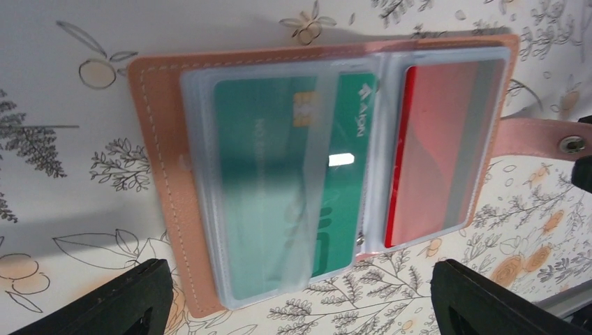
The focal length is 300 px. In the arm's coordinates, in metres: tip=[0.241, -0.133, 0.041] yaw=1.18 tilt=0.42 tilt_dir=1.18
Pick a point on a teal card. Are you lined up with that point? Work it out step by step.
Teal card: pixel (279, 174)
Going straight down, the gripper lands at: (279, 237)
Gap right in the image ≈ 0.001 m
Gap up in the image ≈ 0.026 m
Image right, in the arm's axes = (cos(yaw), sin(yaw)) = (cos(1.18), sin(1.18)) = (0.381, 0.925)
Image up, in the arm's axes = (-sin(yaw), cos(yaw)) = (-0.925, 0.381)
Move = gap right × image right + gap up × image up = 0.001 × (0.381, 0.925) + 0.026 × (-0.925, 0.381) = (-0.024, 0.011) m
Goal = tip + move = (0.241, -0.133) + (-0.024, 0.011) = (0.217, -0.122) m
Length of the move = √((-0.024)² + 0.011²) = 0.026 m
Lined up (within 0.02 m)? 0.026 ≥ 0.02, so no
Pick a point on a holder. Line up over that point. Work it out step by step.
Holder: pixel (157, 174)
Going straight down, the gripper lands at: (279, 237)
Gap right in the image ≈ -0.036 m
Gap up in the image ≈ 0.030 m
Image right, in the arm's axes = (cos(yaw), sin(yaw)) = (cos(1.18), sin(1.18)) = (0.381, 0.925)
Image up, in the arm's axes = (-sin(yaw), cos(yaw)) = (-0.925, 0.381)
Move = gap right × image right + gap up × image up = -0.036 × (0.381, 0.925) + 0.030 × (-0.925, 0.381) = (-0.041, -0.022) m
Goal = tip + move = (0.241, -0.133) + (-0.041, -0.022) = (0.200, -0.155) m
Length of the move = √((-0.041)² + (-0.022)²) = 0.047 m
Lined up to begin with (within 0.02 m)? 0.047 ≥ 0.02, so no
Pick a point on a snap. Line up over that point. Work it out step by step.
Snap: pixel (572, 144)
Going straight down, the gripper lands at: (279, 237)
Gap right in the image ≈ 0.155 m
Gap up in the image ≈ 0.014 m
Image right, in the arm's axes = (cos(yaw), sin(yaw)) = (cos(1.18), sin(1.18)) = (0.381, 0.925)
Image up, in the arm's axes = (-sin(yaw), cos(yaw)) = (-0.925, 0.381)
Move = gap right × image right + gap up × image up = 0.155 × (0.381, 0.925) + 0.014 × (-0.925, 0.381) = (0.046, 0.149) m
Goal = tip + move = (0.241, -0.133) + (0.046, 0.149) = (0.287, 0.016) m
Length of the move = √(0.046² + 0.149²) = 0.156 m
Lined up to begin with (within 0.02 m)? 0.156 ≥ 0.02, so no
